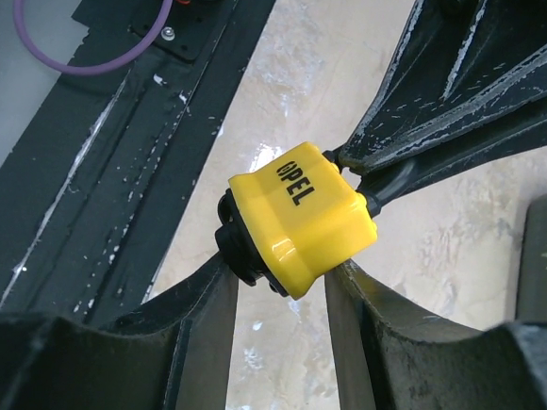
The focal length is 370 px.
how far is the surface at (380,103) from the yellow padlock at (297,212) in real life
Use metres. 0.050
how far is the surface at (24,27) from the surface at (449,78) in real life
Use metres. 0.371
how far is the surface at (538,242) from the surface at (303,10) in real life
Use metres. 0.443
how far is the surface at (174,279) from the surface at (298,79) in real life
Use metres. 0.268
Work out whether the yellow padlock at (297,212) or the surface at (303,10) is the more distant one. surface at (303,10)
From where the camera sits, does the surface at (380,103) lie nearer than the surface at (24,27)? yes
